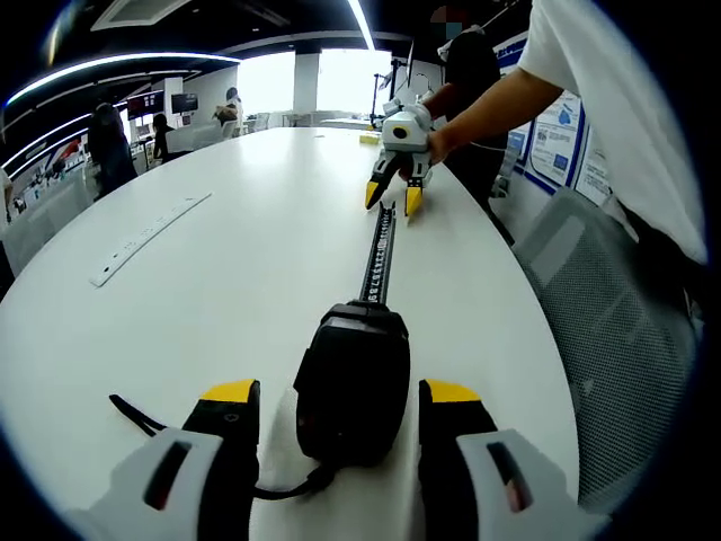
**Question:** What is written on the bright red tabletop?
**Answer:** The tabletop is white, not red.

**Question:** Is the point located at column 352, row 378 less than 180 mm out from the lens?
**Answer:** Yes

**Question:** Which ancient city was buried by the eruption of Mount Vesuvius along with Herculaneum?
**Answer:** Pompeii

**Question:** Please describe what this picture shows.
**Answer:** A fisheye view of a white table in an office-like room, where a gripper faces a black tape measure and a person holds another gripper near the end of its blade.

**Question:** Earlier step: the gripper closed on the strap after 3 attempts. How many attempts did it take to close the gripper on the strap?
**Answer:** It took 3 attempts.

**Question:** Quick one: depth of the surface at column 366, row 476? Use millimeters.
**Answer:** Roughly 106 mm.

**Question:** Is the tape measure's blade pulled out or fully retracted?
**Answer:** The blade is pulled partly out of its body.

